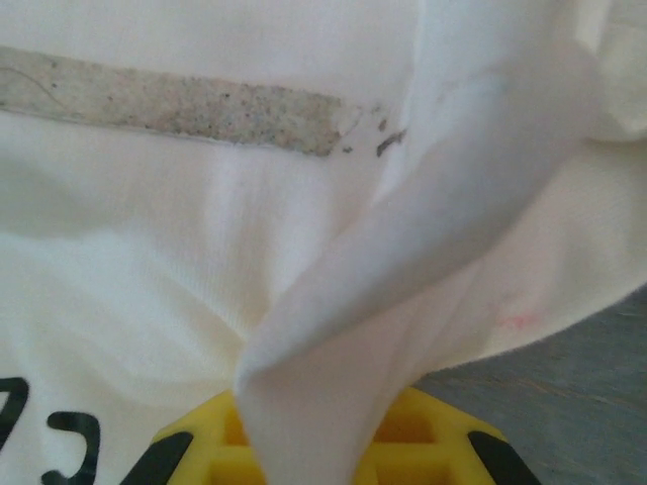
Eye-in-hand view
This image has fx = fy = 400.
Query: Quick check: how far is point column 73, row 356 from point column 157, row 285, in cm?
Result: approx. 3.9 cm
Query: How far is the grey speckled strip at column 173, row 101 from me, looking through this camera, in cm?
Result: approx. 10.9 cm
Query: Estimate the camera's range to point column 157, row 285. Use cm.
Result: approx. 10.9 cm
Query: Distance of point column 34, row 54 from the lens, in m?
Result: approx. 0.110 m
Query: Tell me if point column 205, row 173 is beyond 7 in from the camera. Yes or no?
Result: no
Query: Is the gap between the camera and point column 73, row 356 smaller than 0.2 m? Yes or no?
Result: yes
